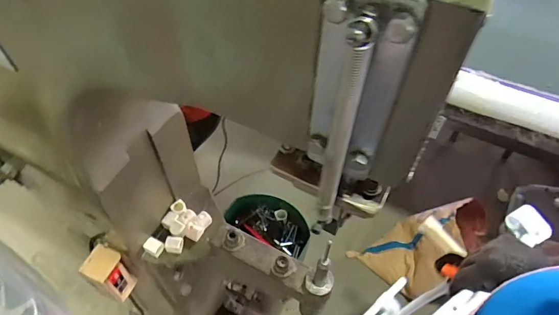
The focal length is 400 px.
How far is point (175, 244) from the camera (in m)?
0.576
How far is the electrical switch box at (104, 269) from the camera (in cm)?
62.2
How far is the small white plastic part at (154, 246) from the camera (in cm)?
58.3
